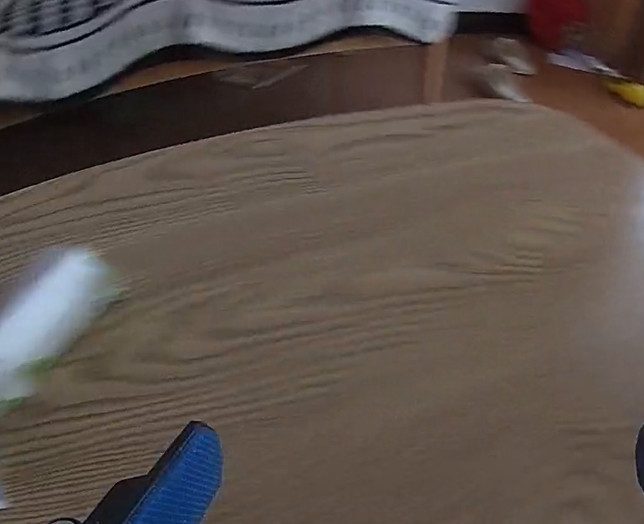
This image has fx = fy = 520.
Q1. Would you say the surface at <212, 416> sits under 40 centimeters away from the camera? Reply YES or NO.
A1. YES

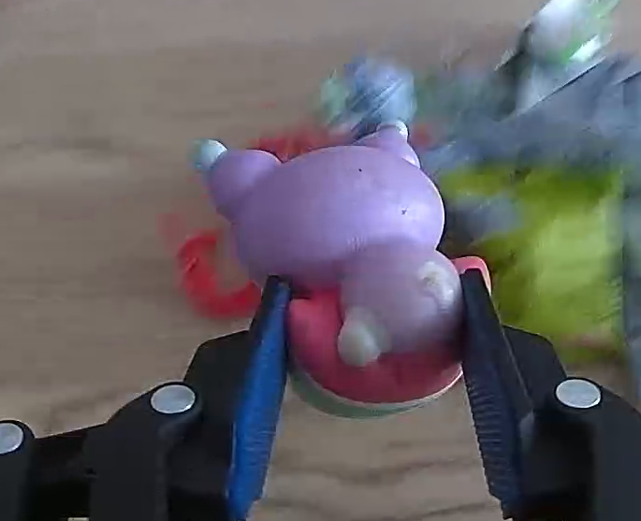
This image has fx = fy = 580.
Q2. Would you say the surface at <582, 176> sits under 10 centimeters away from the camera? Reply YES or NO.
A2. NO

